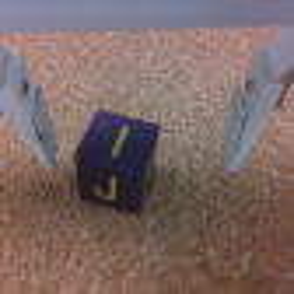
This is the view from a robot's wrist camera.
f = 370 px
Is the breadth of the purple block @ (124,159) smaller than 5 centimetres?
yes
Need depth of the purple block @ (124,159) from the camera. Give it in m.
approximately 0.162 metres
